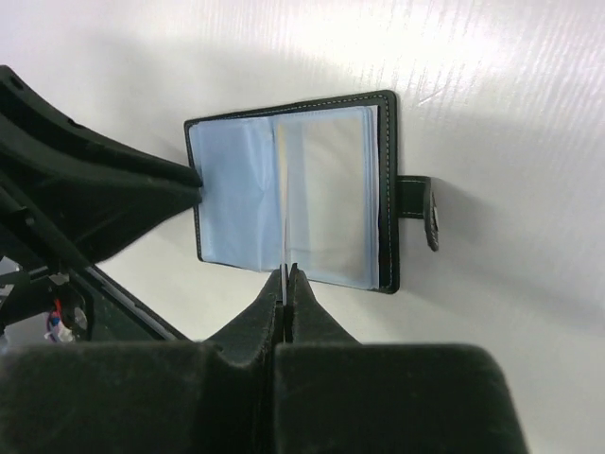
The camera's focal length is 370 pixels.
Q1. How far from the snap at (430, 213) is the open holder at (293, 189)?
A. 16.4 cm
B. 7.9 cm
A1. B. 7.9 cm

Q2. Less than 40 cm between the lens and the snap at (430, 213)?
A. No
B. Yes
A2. B. Yes

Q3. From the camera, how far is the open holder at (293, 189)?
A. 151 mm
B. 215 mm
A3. B. 215 mm

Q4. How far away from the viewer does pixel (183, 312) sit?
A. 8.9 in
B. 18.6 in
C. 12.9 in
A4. C. 12.9 in

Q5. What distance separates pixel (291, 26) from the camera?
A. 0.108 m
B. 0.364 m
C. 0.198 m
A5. C. 0.198 m

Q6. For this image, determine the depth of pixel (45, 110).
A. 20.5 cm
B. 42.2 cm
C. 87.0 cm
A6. A. 20.5 cm

